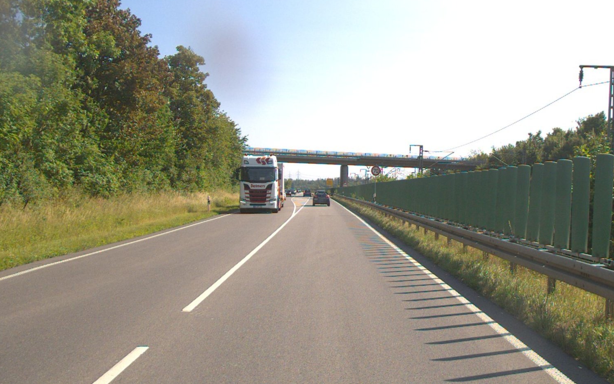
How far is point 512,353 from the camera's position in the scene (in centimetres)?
622

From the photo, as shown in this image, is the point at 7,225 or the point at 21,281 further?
the point at 7,225

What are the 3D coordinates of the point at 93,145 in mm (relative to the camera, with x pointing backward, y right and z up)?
(-32361, -10190, 2128)

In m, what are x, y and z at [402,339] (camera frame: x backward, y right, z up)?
(-6.87, 0.99, -1.47)

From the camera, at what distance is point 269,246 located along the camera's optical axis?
18043mm

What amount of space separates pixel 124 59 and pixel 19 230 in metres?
17.4

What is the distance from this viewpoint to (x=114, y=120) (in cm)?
3336

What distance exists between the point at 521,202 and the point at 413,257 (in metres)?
4.27

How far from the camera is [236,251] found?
16.7 m

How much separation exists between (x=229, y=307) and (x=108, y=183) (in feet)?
82.9

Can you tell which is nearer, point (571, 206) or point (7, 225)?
point (571, 206)

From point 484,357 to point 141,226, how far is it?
22138 mm

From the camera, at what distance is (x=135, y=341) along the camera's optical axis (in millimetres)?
6748

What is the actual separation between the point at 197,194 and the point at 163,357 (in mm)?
45064

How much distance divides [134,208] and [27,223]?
37.5 feet

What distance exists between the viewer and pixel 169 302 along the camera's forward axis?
29.9ft

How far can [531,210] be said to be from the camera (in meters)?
10.4

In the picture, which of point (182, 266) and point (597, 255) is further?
point (182, 266)

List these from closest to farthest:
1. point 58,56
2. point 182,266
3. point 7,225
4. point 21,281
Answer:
point 21,281 < point 182,266 < point 7,225 < point 58,56

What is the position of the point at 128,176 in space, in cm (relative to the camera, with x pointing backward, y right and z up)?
(-3618, -956, 78)

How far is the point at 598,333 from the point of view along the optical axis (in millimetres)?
6670

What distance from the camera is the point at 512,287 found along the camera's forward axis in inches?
378

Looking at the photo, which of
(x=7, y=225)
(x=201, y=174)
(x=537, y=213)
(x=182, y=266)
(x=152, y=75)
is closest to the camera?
(x=537, y=213)
